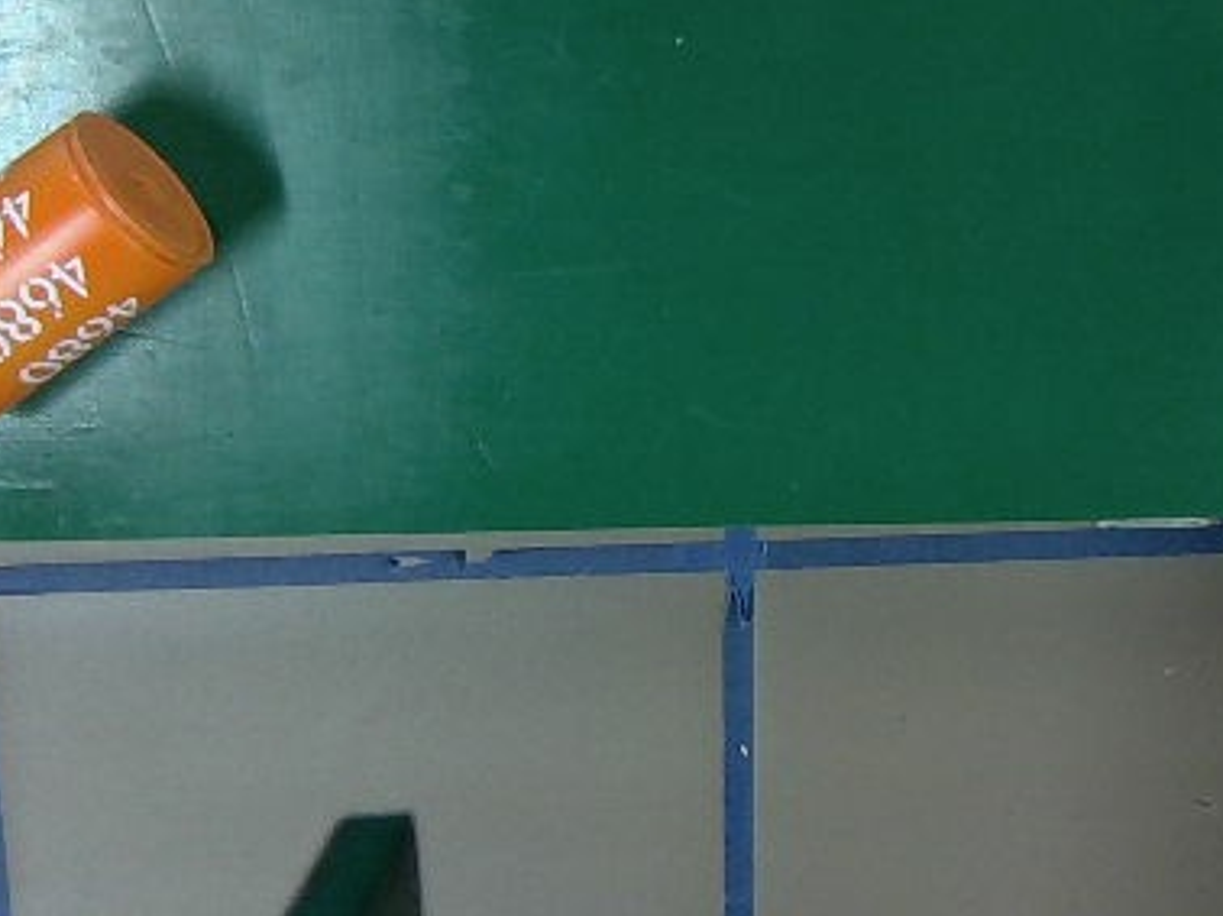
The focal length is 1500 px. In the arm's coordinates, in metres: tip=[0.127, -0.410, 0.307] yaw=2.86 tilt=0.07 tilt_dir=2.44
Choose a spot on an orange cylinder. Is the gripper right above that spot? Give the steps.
Orange cylinder: at (85, 231)
Spot straight below the gripper: (749, 392)
Offset right in the picture ≈ -0.158 m
Offset up in the picture ≈ 0.049 m
Picture right, in the arm's axes = (cos(yaw), sin(yaw)) = (cos(2.86), sin(2.86)) = (-0.961, 0.278)
Picture up, in the arm's axes = (-sin(yaw), cos(yaw)) = (-0.278, -0.961)
Move = offset right · picture right + offset up · picture up = -0.158 · (-0.961, 0.278) + 0.049 · (-0.278, -0.961) = (0.138, -0.091) m
New position = tip + move = (0.127, -0.410) + (0.138, -0.091) = (0.265, -0.501) m
Length of the move = √(0.138² + (-0.091)²) = 0.165 m
Lined up (within 0.02 m)? 0.165 ≥ 0.02, so no
